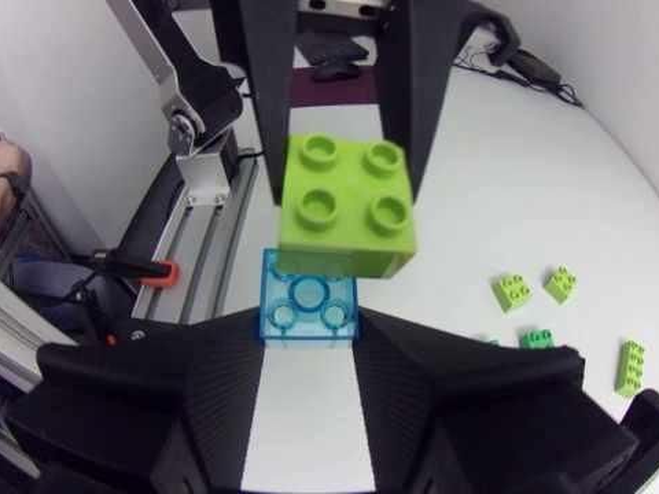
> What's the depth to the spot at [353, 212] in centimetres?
7.0
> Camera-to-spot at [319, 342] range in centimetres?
10.3
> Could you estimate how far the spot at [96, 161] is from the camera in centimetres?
104.1
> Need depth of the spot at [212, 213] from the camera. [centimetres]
33.9
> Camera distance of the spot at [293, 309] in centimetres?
10.3
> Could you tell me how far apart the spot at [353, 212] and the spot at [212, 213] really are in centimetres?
30.5
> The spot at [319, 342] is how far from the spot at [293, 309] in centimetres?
1.4
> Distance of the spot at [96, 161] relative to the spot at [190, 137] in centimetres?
116.5
